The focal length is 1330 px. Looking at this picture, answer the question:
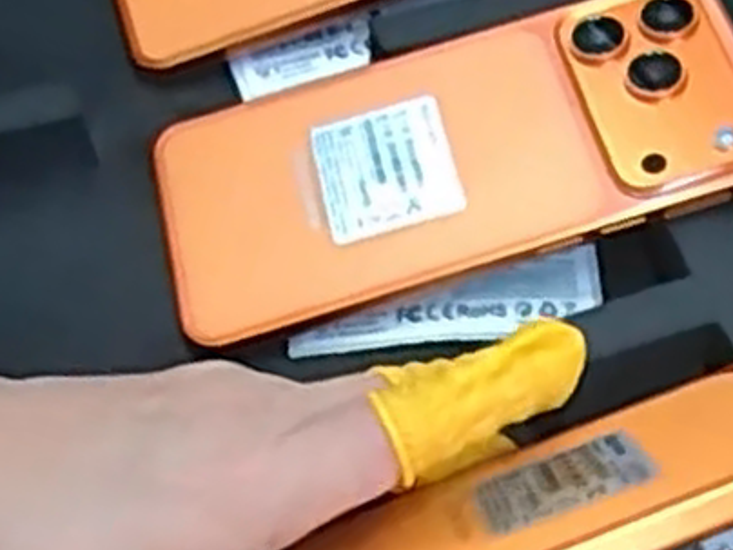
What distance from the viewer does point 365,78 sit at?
1.246 ft

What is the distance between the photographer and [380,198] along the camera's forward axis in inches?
14.05

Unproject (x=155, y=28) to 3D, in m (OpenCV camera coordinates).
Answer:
(-0.062, -0.073, 0.406)

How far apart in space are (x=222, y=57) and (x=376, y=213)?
0.084 metres

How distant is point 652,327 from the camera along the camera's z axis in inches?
12.86

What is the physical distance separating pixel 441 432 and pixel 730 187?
12.4 cm

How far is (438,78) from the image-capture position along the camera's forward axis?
1.223 feet

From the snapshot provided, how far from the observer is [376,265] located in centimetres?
34.7

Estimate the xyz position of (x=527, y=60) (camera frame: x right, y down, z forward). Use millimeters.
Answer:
(45, -60, 371)

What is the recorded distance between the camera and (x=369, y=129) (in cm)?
37.0

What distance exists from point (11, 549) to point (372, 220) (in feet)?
0.469

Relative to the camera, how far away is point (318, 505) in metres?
0.253

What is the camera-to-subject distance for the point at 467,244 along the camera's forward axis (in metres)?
0.343

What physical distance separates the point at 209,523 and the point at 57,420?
0.043 meters

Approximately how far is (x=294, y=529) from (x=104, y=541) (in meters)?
0.034

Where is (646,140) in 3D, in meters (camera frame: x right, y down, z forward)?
(0.074, -0.036, 0.346)

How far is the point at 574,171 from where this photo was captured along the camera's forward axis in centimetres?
34.5
